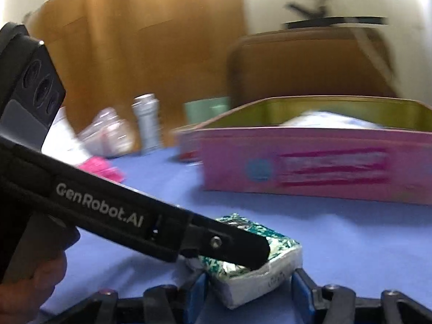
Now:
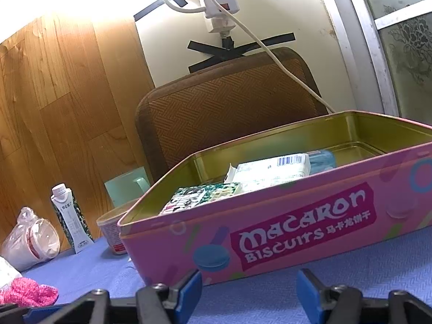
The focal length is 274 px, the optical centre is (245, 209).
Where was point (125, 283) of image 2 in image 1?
[182, 180]
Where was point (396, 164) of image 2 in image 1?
[415, 141]
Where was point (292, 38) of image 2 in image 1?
[385, 23]
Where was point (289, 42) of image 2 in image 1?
[381, 25]
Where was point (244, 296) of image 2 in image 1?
[272, 205]
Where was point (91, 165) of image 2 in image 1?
[176, 86]
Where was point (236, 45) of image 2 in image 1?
[327, 15]
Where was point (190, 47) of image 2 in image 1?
[286, 7]
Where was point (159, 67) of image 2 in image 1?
[257, 18]
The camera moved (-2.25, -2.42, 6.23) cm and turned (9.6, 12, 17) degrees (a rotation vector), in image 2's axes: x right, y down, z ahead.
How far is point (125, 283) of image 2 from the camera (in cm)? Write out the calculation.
In image 1: (182, 180)
Lens distortion: too large to triangulate
Depth ≈ 25.4 cm
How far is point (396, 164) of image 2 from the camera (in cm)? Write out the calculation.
In image 1: (415, 141)
Lens distortion: too large to triangulate
Depth ≈ 17.0 cm
